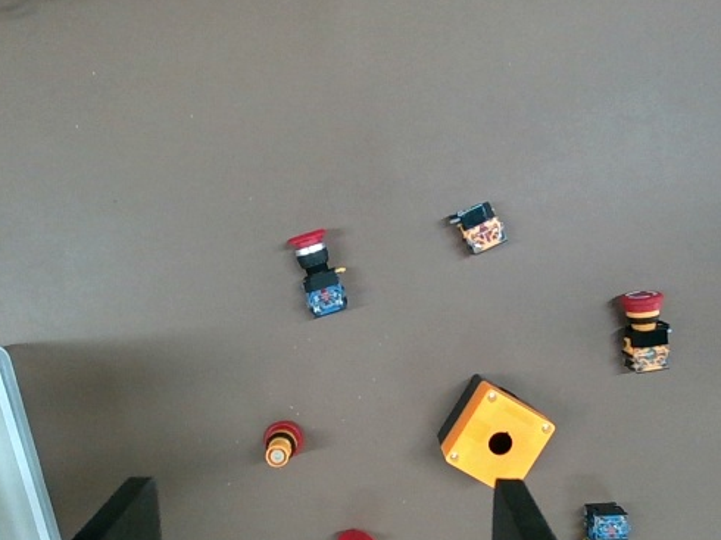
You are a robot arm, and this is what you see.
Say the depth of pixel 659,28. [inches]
21.3 inches from the camera.
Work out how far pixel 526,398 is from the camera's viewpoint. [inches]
The camera is 22.0 inches from pixel 526,398.
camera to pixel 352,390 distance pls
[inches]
Close to 22.0 inches.
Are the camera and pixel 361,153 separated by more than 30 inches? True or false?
false
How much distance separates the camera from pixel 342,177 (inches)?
Depth: 21.6 inches.
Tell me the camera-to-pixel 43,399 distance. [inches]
The depth is 22.0 inches.
